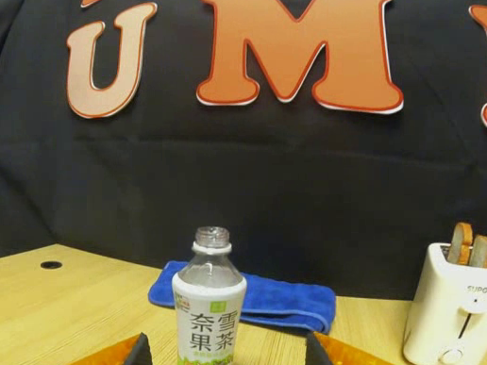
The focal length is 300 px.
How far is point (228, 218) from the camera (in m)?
0.533
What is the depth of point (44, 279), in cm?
49.1
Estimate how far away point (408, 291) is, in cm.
45.6
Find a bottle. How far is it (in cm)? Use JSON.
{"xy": [209, 325], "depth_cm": 19.5}
